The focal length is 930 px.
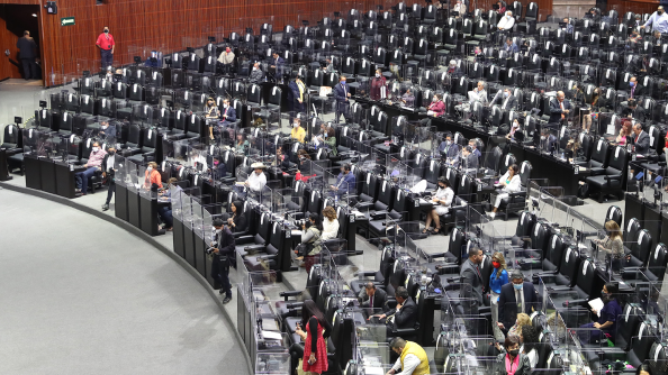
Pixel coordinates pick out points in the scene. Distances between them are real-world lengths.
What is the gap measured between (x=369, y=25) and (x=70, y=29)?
7690 mm

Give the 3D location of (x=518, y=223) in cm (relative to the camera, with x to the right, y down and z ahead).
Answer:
(248, 49, 1239)

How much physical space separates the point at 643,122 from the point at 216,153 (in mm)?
7359

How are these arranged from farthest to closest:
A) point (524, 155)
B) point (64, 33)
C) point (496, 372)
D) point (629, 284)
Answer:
1. point (64, 33)
2. point (524, 155)
3. point (629, 284)
4. point (496, 372)

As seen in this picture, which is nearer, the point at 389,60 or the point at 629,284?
the point at 629,284

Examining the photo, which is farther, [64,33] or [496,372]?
[64,33]

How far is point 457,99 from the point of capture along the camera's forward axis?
17894 millimetres

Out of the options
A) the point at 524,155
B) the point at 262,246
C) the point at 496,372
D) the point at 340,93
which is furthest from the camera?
the point at 340,93

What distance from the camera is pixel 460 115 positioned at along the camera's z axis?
1734cm

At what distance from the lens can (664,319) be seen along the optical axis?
956cm

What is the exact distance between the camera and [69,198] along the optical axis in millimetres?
17084

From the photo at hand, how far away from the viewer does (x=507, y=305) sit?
10.2 m

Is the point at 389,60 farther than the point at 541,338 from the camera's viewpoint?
Yes

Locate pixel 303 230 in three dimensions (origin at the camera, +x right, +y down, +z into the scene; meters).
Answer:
(-0.44, 0.61, 13.10)

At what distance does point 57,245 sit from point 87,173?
2.29 meters

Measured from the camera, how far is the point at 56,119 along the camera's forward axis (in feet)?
63.8

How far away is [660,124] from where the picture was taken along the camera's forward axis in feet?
51.3

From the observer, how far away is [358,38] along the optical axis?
78.0 feet

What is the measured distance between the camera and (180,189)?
13.9 meters

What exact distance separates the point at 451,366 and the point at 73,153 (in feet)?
37.1

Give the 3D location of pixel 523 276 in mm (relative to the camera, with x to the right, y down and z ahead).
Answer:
(2144, 1011, 10482)

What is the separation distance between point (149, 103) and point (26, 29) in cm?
635

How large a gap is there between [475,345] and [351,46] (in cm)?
1436
